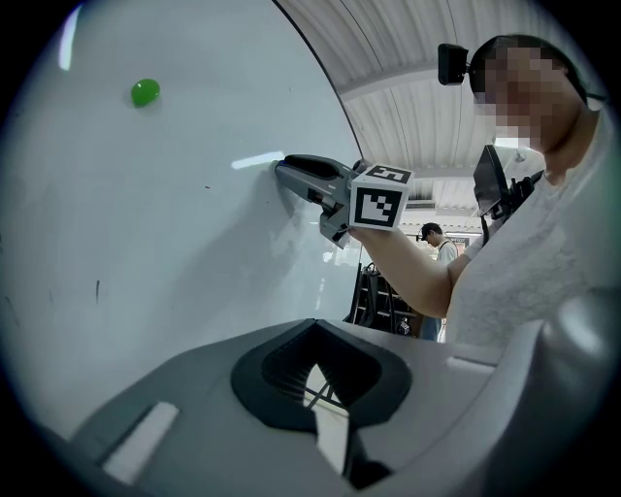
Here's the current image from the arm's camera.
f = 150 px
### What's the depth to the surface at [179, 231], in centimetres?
Approximately 12.2 centimetres

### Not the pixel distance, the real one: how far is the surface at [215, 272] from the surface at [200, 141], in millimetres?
Approximately 158 millimetres

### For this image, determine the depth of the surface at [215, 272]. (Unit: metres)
Approximately 0.164 metres

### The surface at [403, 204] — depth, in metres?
Approximately 0.143 metres

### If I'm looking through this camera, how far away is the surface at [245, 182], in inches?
Approximately 7.3 inches

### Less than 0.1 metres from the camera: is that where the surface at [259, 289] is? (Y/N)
N

